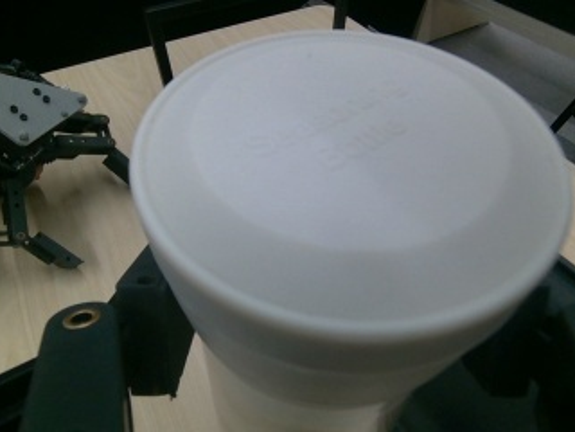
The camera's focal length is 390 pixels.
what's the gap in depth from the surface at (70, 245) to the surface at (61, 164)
6.0 cm
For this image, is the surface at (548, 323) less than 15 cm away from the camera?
yes
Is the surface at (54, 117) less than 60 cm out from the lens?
yes
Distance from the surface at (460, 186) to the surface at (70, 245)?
33.6 cm
